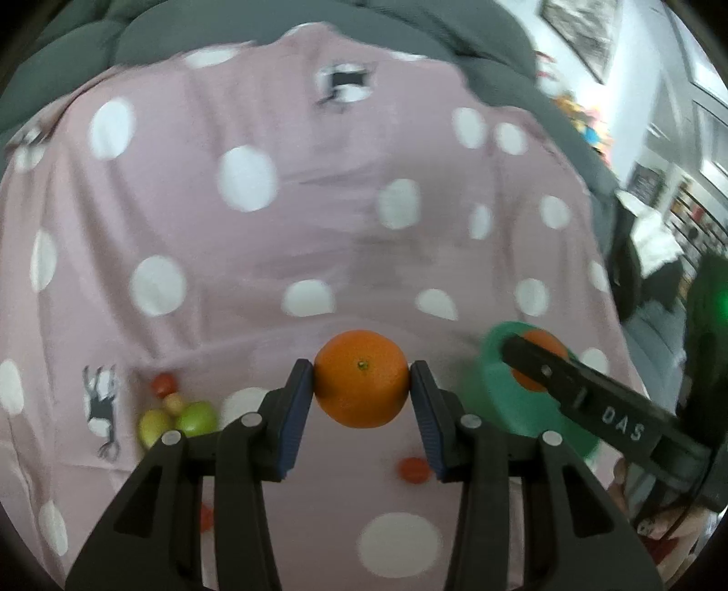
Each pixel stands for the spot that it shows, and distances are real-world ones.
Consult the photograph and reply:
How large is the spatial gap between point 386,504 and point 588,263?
56.8 centimetres

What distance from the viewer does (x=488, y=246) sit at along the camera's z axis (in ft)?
1.568

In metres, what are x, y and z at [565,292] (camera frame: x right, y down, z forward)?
(0.389, -0.010, 0.438)

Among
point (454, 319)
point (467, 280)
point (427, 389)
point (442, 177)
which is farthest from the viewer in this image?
point (467, 280)

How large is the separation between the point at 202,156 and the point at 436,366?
36.6cm

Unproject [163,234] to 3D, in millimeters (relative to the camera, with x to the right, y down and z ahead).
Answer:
(-227, -71, 250)

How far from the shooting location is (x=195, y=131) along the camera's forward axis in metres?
0.214

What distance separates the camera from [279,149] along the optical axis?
0.851 ft

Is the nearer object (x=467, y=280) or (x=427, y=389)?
(x=427, y=389)

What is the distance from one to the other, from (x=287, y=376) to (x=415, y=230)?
264 mm

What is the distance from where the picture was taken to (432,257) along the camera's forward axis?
0.446 meters

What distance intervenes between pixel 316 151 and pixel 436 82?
225 mm

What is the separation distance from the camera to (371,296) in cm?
40.9

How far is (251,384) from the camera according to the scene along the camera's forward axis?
10.67 inches

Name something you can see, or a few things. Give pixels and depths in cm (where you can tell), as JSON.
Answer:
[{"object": "red tomato", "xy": [412, 470], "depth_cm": 21.7}, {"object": "green bowl", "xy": [494, 391]}, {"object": "pink polka-dot blanket", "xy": [282, 236], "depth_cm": 31.3}]

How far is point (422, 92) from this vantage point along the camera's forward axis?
11.93 inches

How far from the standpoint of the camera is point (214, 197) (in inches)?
10.10

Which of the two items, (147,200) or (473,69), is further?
(473,69)
